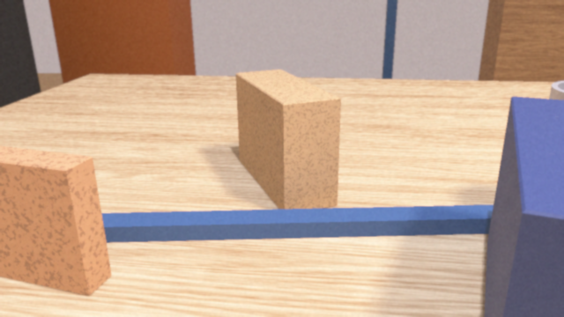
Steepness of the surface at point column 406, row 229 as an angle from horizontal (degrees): 90
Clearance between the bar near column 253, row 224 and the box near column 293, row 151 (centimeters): 1.1
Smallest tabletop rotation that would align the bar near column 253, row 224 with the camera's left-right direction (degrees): 2
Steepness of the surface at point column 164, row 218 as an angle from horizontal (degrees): 0
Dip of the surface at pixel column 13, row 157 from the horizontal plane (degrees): 1
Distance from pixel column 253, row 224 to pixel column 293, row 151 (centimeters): 5.5
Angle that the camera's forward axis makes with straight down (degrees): 69
